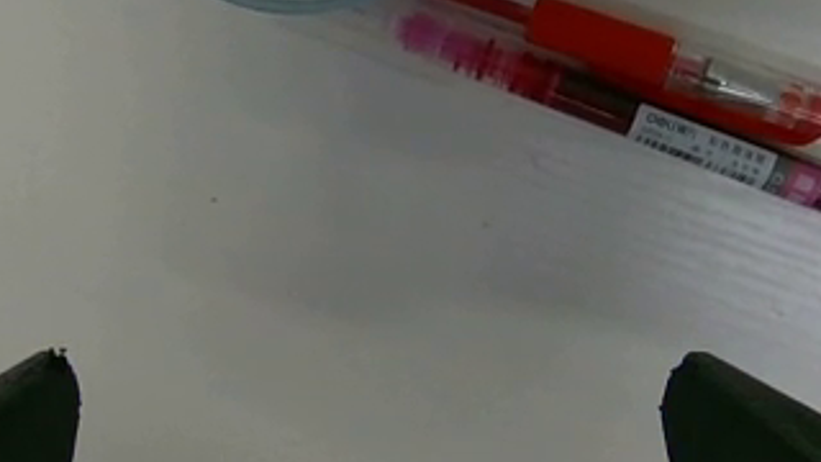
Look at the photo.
Operator: Which way should the wrist camera pan, right or left, to bring the red pen at (760, 101) to the middle of the image?
Robot: Right
Operator: Suppose two copies of the red pen at (760, 101) slid sideways at the same speed in opposite directions. Which way, left or right, is the one that exits the photo first going?
Robot: Right
